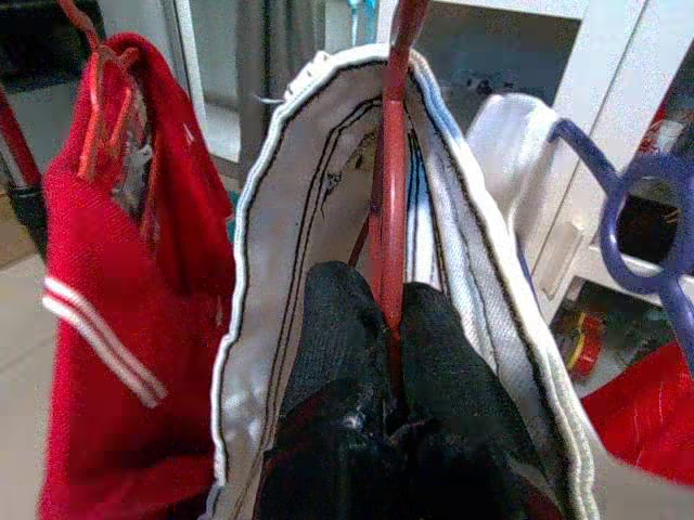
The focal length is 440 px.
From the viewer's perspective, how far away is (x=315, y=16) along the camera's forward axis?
3.425 ft

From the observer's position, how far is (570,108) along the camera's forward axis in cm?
61.6

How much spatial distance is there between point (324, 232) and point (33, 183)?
32.9 centimetres

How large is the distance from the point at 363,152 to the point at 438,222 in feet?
0.11

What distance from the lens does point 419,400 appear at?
0.210 feet

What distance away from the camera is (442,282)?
0.11 metres

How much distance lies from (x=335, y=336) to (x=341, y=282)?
0.060 ft

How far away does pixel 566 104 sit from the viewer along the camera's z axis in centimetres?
61.7

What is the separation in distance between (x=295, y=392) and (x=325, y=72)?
72mm

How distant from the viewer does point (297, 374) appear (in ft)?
0.22

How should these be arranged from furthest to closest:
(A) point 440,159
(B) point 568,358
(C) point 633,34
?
(B) point 568,358 > (C) point 633,34 > (A) point 440,159

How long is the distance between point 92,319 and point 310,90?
158 mm

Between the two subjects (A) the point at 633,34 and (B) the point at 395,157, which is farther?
(A) the point at 633,34

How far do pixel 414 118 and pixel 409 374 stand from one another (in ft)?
0.21

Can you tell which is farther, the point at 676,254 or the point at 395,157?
the point at 676,254

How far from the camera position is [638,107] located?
0.57m

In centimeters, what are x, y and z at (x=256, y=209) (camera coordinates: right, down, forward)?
(-2.6, -1.3, 12.5)

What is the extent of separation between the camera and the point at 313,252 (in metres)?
0.14

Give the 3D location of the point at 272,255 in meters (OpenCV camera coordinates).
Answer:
(-0.023, 0.000, 0.137)

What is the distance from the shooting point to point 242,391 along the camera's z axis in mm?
153

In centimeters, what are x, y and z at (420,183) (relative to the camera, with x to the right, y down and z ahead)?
(1.8, -1.8, 11.1)

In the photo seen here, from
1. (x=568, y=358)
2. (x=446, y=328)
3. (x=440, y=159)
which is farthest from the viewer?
(x=568, y=358)

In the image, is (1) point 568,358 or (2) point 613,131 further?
(1) point 568,358
